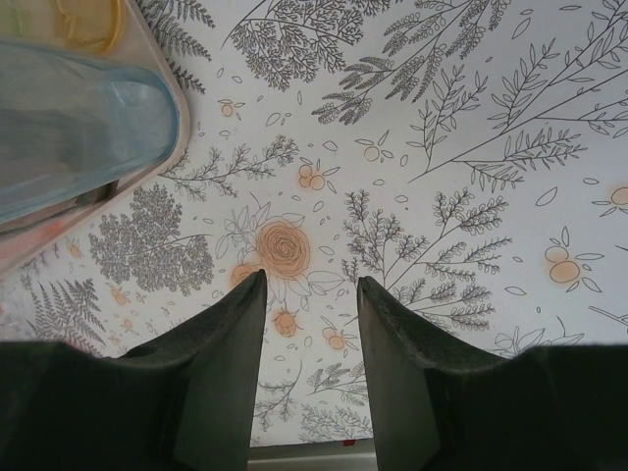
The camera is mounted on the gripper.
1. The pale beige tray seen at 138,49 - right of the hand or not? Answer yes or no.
No
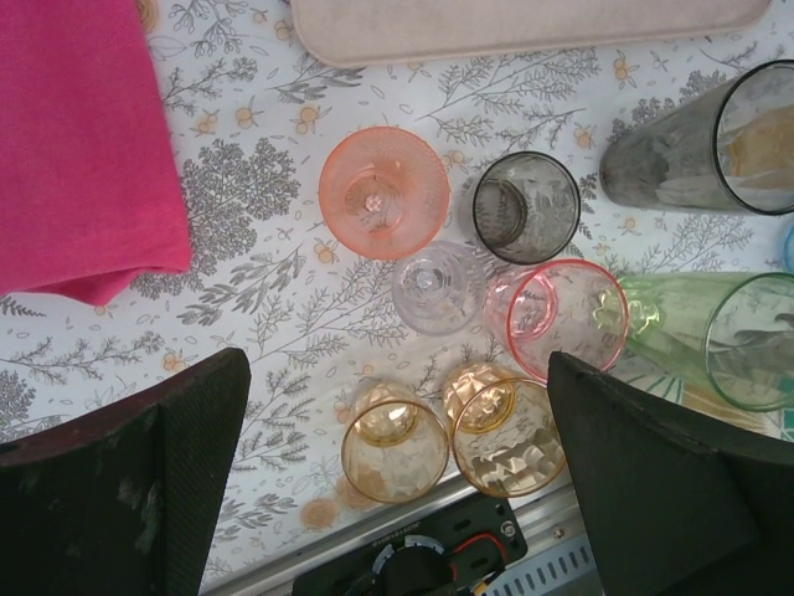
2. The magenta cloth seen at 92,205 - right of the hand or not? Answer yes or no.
No
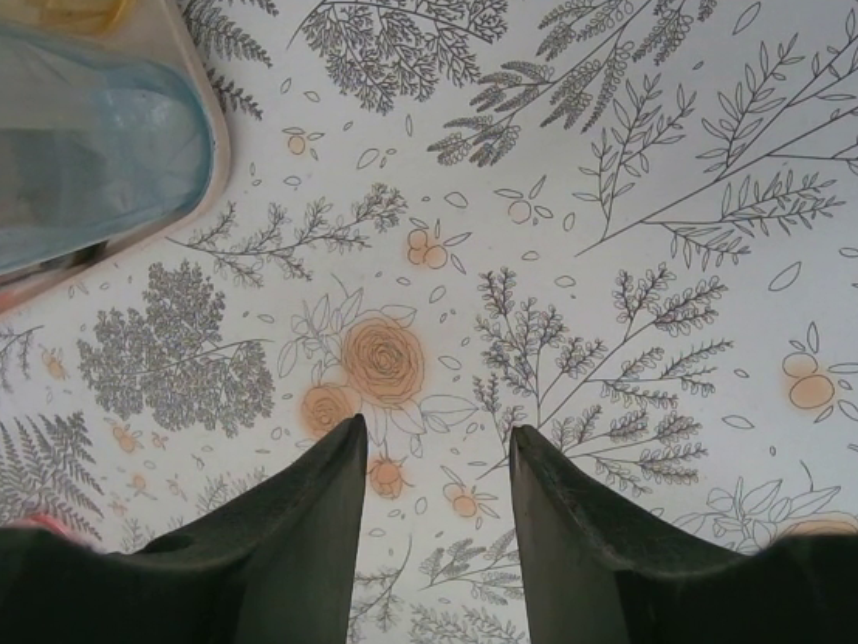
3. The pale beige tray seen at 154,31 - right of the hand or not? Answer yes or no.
No
